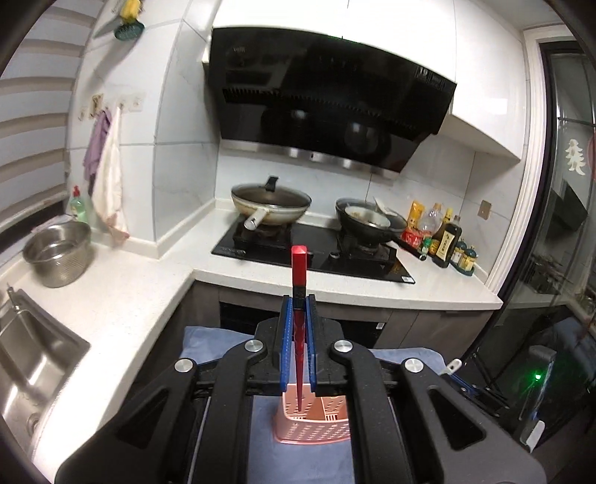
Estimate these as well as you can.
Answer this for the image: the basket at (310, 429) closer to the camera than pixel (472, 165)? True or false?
true

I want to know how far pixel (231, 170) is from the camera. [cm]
109.7 cm

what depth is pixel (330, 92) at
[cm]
66.1 cm

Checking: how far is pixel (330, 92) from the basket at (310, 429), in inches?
35.0 in

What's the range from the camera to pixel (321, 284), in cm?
70.0 cm

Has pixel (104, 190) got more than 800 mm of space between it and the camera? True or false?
false

